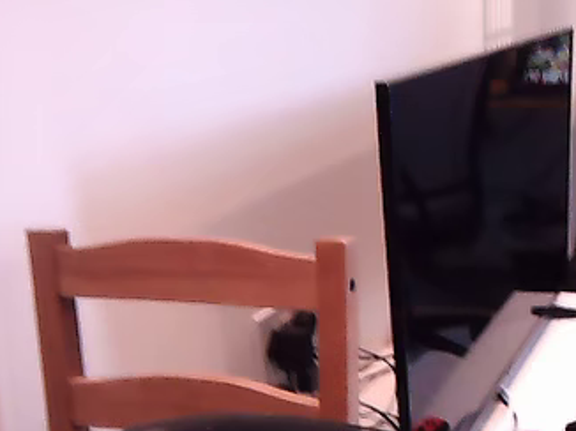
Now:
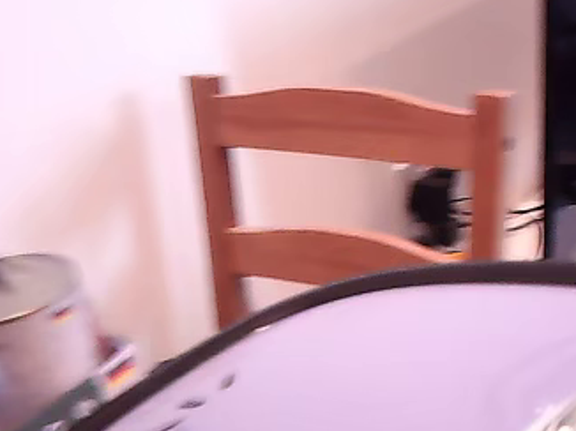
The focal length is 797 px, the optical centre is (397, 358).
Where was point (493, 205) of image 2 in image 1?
[343, 349]
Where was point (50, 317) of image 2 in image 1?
out of view
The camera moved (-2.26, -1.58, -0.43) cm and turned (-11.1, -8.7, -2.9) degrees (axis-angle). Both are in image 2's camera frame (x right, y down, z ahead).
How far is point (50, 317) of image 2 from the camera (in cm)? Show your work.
Same point in image 1: out of view, so can't triangulate
Depth ≈ 55.5 cm
